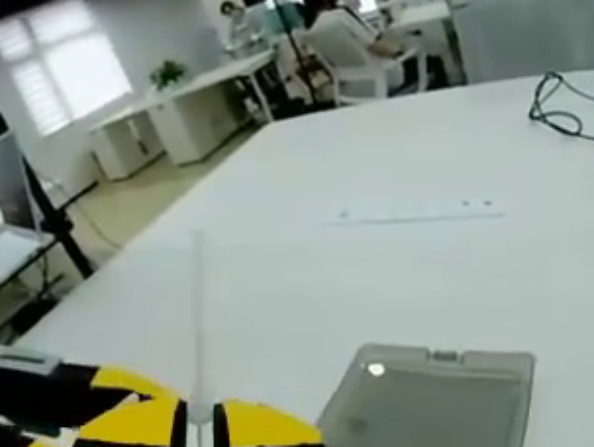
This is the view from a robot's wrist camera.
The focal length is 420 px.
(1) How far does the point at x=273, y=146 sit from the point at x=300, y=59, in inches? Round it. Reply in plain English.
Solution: Straight-line distance, the point at x=300, y=59 to the point at x=273, y=146: 121 in.
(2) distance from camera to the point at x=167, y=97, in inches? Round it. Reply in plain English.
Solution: The point at x=167, y=97 has a depth from the camera of 150 in.
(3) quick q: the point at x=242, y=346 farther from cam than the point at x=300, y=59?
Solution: no
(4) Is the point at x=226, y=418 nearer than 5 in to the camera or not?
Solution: yes
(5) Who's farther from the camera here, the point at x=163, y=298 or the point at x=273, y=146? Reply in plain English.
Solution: Of the point at x=163, y=298 and the point at x=273, y=146, the one with the larger depth is the point at x=273, y=146.
